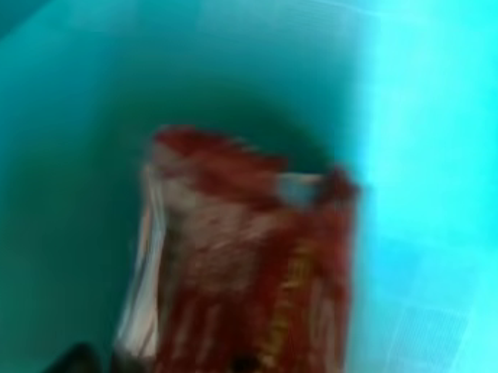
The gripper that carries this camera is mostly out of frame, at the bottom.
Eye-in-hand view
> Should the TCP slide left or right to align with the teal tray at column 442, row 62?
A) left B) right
B
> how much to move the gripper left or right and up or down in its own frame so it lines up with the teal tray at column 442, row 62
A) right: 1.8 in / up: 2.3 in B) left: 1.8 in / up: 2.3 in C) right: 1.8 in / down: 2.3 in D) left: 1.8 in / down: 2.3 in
A
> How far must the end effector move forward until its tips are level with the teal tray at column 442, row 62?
0.6 in
